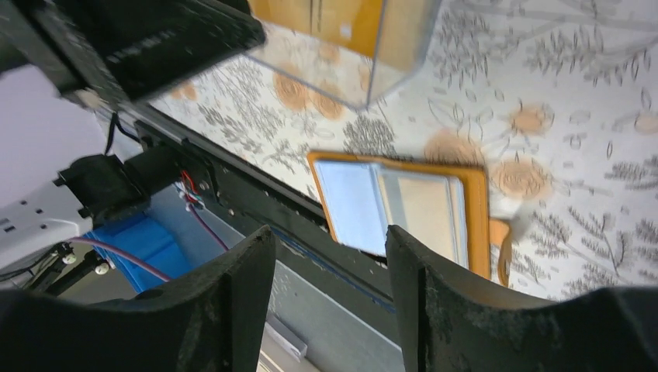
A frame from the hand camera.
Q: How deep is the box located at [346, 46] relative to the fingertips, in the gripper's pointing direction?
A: About 12.6cm.
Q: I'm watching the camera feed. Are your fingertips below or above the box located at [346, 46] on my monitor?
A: Below.
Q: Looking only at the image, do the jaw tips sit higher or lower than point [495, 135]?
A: Lower.
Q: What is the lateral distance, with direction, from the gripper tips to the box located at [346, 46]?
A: Right: 1.0cm.
